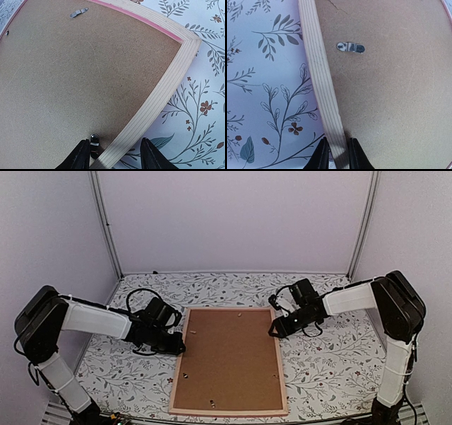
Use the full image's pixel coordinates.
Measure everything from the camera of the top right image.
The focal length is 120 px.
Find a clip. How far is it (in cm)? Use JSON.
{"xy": [350, 47], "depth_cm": 9.9}
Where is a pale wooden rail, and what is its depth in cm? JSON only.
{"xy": [320, 81], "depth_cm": 8.6}
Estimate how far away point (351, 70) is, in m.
0.102
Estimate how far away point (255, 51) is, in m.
0.089
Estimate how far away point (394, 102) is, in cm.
11.1
